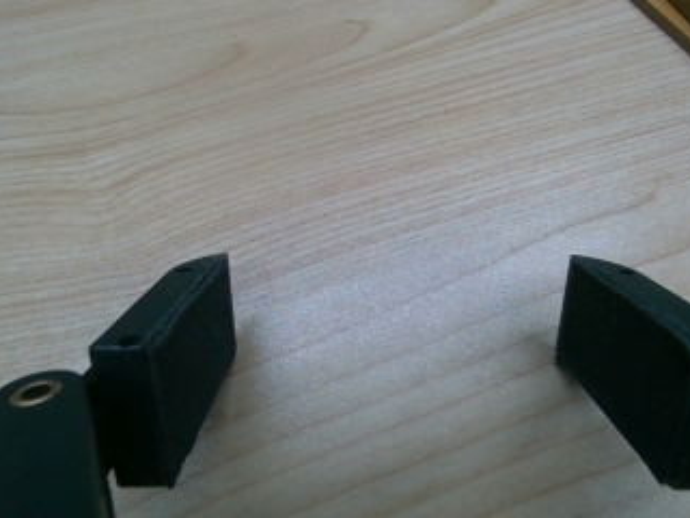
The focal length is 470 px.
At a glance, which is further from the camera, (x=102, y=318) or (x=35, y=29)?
(x=35, y=29)

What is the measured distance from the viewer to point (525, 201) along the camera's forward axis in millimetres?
124

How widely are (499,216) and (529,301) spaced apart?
2.4 centimetres

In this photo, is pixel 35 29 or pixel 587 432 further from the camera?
pixel 35 29

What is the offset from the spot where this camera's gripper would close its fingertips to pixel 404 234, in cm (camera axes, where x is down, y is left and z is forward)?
(-1.3, -0.4, 0.7)

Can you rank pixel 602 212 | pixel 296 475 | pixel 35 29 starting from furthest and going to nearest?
pixel 35 29
pixel 602 212
pixel 296 475

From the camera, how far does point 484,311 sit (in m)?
0.109

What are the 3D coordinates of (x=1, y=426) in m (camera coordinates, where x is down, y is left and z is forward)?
(0.020, 0.041, 0.055)

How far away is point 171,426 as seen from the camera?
0.066 m

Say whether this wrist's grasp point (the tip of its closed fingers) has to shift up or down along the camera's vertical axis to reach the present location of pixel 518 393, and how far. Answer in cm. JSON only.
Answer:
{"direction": "down", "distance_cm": 2.2}

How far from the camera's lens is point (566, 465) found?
9.2 centimetres

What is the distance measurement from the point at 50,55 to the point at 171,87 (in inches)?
1.79

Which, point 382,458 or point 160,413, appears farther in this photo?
point 382,458

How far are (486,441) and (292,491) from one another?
40 mm

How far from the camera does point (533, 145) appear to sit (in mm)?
134

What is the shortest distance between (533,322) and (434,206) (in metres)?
0.038

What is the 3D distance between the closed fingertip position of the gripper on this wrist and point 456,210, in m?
0.028

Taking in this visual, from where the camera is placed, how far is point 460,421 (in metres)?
0.097

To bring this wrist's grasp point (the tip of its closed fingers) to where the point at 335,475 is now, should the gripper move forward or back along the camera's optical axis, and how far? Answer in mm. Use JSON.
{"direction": "back", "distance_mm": 20}

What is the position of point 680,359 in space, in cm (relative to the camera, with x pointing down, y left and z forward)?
(1.3, -4.4, 6.1)

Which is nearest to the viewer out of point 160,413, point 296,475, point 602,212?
point 160,413

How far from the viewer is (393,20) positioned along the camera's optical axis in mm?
161

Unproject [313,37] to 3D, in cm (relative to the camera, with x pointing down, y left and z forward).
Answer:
(-7.4, 1.0, 15.7)

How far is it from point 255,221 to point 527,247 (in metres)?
0.069

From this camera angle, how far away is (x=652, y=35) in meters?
0.158

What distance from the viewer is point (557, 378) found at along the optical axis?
0.101 m

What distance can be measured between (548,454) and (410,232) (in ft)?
0.191
